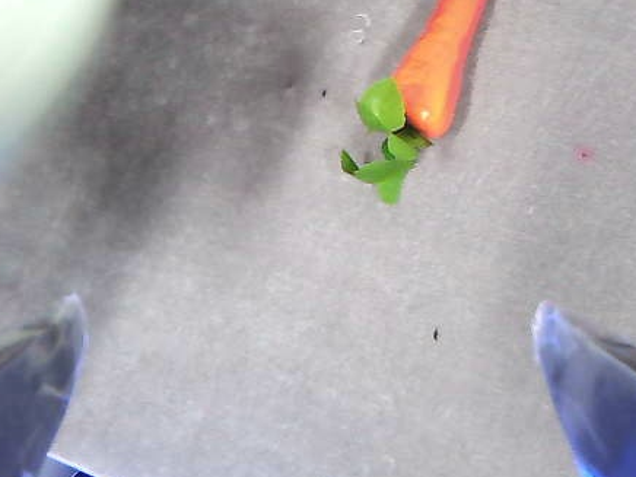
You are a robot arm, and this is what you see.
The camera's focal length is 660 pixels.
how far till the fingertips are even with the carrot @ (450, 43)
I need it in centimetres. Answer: 27.4 cm.
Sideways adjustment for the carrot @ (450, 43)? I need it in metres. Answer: Right 0.079 m.
